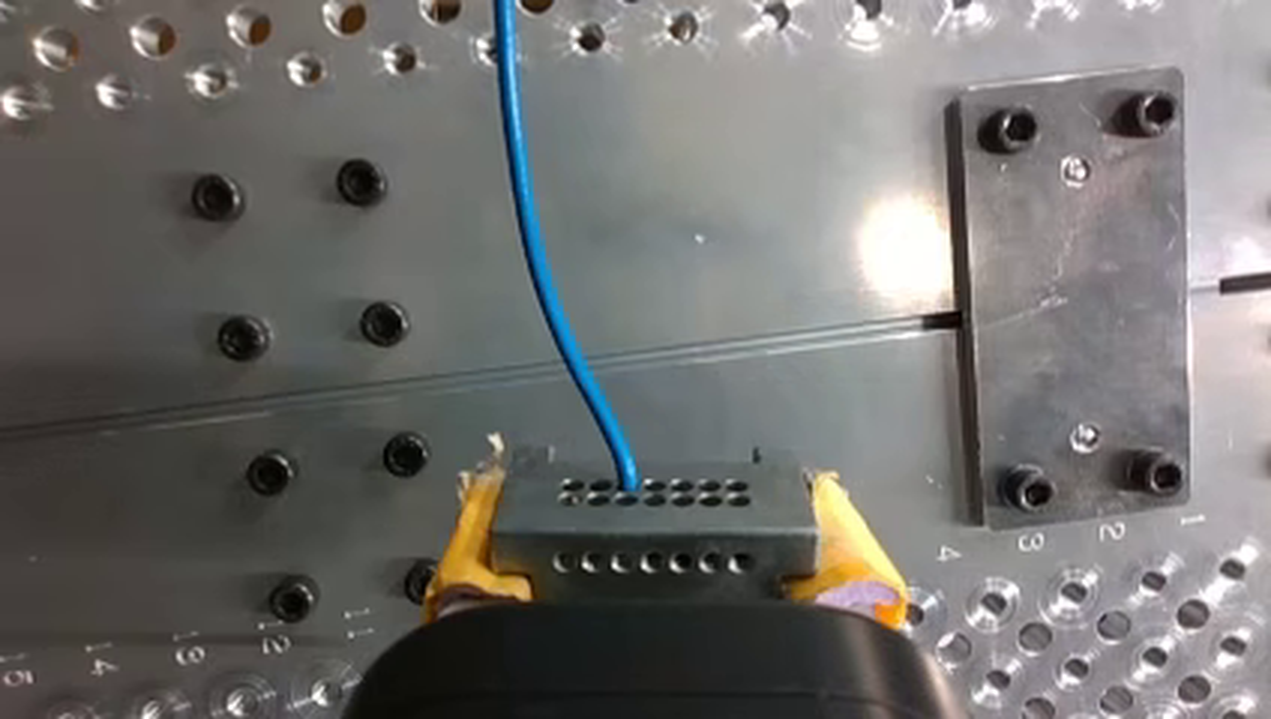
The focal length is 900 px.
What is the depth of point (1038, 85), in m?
0.195
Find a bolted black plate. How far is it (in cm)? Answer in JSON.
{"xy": [1071, 205], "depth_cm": 19.9}
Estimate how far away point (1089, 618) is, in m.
0.220
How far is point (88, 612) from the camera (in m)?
0.208
